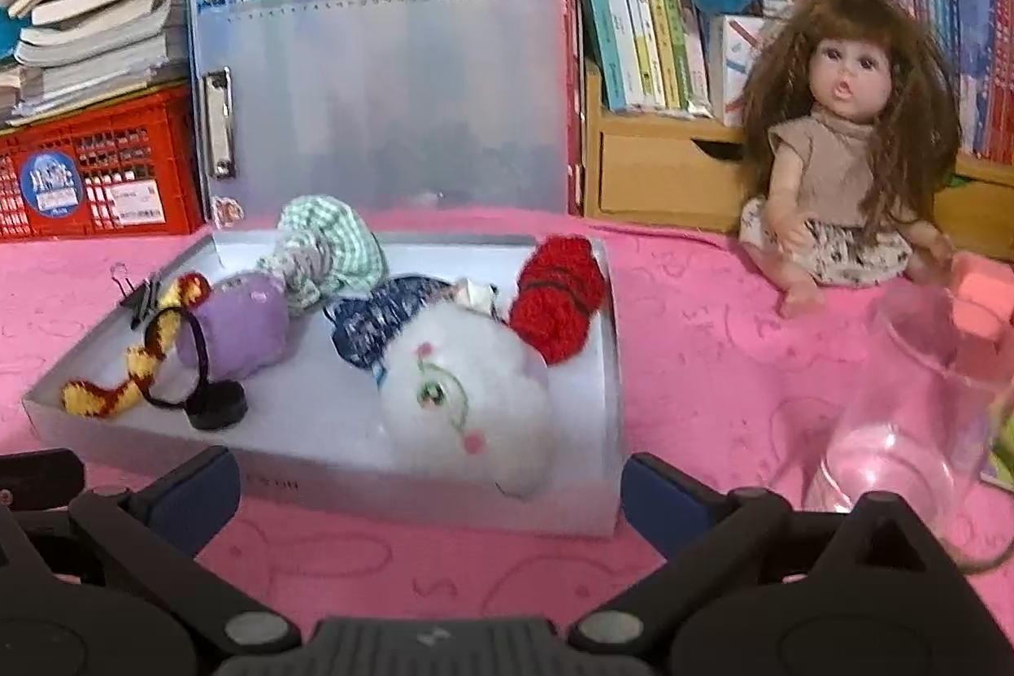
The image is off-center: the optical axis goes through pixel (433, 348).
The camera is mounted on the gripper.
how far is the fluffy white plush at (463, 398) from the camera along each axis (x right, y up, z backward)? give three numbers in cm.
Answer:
(1.2, -3.6, -24.4)
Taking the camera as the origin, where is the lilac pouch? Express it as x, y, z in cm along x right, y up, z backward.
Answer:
(-10.8, -0.5, -32.9)
